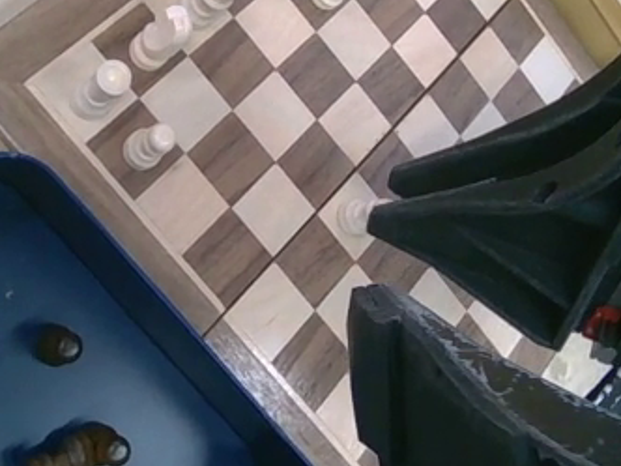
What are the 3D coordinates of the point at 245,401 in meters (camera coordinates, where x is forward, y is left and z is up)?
(0.309, 0.026, -0.063)

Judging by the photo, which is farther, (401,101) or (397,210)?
(401,101)

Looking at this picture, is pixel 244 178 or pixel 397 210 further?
pixel 244 178

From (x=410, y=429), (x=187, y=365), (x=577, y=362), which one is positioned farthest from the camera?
(x=577, y=362)

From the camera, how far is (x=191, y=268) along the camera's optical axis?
32.4 centimetres

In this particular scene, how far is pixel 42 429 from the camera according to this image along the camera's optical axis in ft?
1.01

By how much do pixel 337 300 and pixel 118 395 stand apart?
102mm

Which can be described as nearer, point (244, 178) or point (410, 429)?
point (410, 429)

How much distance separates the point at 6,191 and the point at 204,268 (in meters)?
0.09

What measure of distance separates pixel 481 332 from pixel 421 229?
12.3 centimetres

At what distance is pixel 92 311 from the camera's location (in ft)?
1.05

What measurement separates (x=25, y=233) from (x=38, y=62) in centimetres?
6.8

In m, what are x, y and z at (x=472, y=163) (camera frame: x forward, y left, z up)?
(0.302, -0.058, 0.026)

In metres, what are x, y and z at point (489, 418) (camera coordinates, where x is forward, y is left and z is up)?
(0.090, -0.019, -0.019)

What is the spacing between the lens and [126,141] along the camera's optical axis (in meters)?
0.31

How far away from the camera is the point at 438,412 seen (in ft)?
0.35

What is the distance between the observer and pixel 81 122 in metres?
0.31

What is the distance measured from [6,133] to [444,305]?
21.6cm

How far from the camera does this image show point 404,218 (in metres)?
0.30

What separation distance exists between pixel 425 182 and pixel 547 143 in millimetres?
50

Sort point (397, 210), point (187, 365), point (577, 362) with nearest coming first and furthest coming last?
point (397, 210) → point (187, 365) → point (577, 362)

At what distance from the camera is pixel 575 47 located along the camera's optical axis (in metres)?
0.47

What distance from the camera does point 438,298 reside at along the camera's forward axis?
0.39 meters
